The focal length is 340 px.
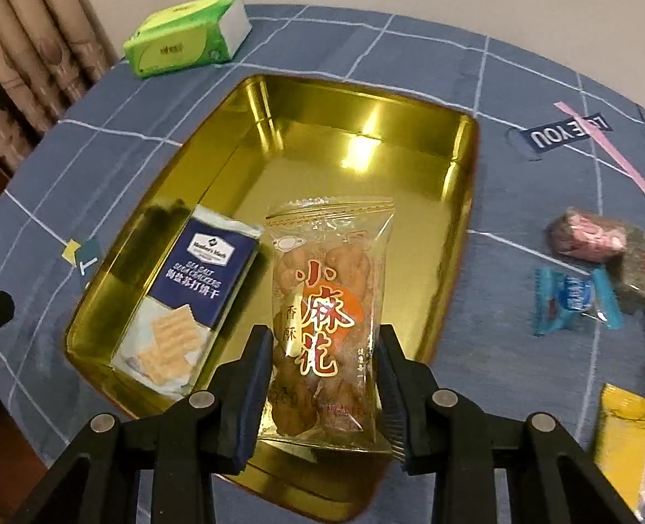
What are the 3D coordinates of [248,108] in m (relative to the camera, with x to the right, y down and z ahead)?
(-0.058, -0.119, 0.241)

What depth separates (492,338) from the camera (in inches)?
6.88

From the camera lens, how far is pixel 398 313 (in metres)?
0.187

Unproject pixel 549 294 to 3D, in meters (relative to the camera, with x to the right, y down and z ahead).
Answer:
(0.139, 0.022, 0.175)

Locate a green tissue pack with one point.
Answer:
(184,36)

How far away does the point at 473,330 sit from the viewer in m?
0.178

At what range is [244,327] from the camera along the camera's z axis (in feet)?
0.627

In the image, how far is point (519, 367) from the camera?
6.49 inches

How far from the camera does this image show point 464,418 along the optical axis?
6.9 centimetres

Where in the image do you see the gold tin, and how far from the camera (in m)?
[455, 183], 0.222 m

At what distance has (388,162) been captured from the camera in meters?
0.234

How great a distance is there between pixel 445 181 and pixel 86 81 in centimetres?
89.5

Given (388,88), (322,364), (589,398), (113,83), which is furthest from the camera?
(113,83)

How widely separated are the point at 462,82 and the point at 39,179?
0.471 m

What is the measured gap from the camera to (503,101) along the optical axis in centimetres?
26.0

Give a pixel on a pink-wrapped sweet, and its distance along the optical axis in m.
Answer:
(590, 235), 0.164 m

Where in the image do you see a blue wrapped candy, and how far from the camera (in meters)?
(573, 297), 0.156 meters

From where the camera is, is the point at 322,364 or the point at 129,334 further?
the point at 129,334

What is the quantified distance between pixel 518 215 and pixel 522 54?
25.4 cm

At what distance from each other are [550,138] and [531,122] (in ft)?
0.076

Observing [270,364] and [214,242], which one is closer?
[270,364]
